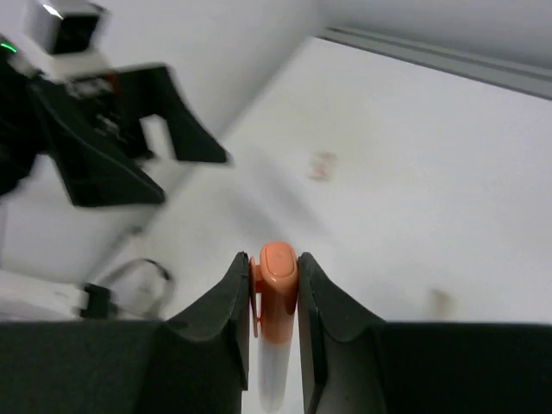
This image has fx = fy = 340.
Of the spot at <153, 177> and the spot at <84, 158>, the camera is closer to the spot at <84, 158>.
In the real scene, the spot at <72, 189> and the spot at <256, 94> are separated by 66.1 cm, point to point.
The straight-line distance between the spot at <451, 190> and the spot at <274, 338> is 40.5 cm.
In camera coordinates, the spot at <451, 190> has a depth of 45.8 cm.
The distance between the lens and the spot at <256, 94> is 86.0 cm.
